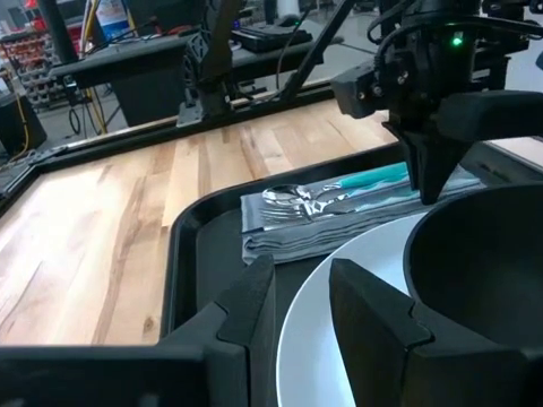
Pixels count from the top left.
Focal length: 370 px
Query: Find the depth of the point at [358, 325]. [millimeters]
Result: 76mm
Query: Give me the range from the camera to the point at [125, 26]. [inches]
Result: 45.9in
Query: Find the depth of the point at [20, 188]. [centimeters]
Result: 61.6cm
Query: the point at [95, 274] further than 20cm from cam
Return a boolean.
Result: True
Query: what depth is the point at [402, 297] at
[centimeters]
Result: 7.8cm
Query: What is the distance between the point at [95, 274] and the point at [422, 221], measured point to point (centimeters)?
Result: 32.8cm
